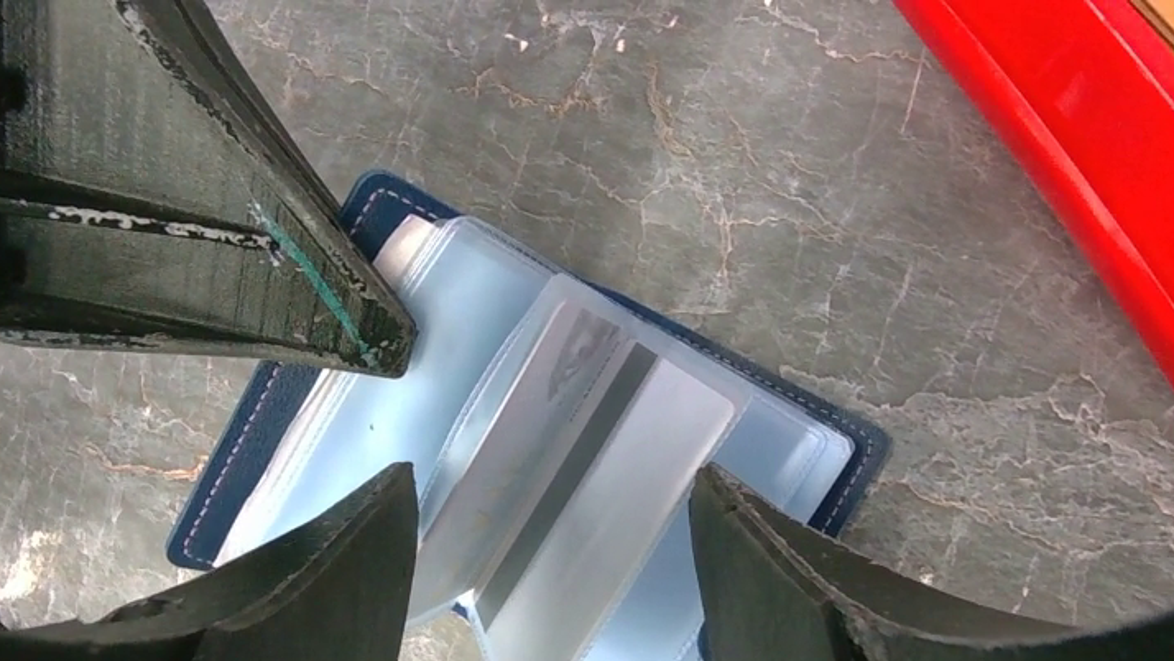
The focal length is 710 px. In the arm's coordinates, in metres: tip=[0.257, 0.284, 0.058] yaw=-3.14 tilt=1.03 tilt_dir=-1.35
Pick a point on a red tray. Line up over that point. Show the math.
Red tray: pixel (1137, 160)
Spot straight below the gripper: (556, 476)
Offset right in the picture ~ 0.109 m
Offset up in the picture ~ 0.057 m
Picture right, in the arm's axes = (cos(yaw), sin(yaw)) = (cos(-3.14), sin(-3.14)) = (-1.000, -0.002)
Picture up, in the arm's axes = (-sin(yaw), cos(yaw)) = (0.002, -1.000)
Move = offset right * picture right + offset up * picture up = 0.109 * (-1.000, -0.002) + 0.057 * (0.002, -1.000) = (-0.109, -0.057) m
Goal = tip + move = (0.257, 0.284) + (-0.109, -0.057) = (0.148, 0.227) m
Distance to move = sqrt((-0.109)**2 + (-0.057)**2) = 0.123 m
Already lined up (within 0.02 m)? 0.123 >= 0.02, so no
